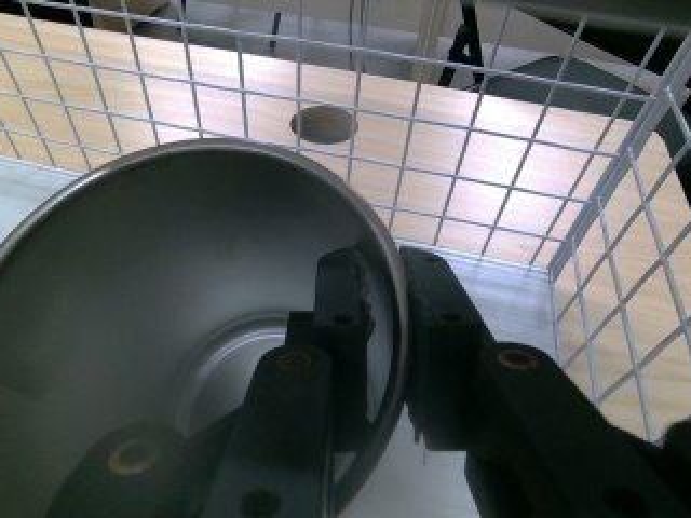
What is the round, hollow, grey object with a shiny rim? A metal bowl
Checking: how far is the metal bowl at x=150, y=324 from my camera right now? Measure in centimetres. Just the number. 15.6
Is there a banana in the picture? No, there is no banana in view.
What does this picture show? A black gripper pinches the rim of a grey metal bowl inside a wire basket, with a light wooden tabletop visible beyond the mesh.
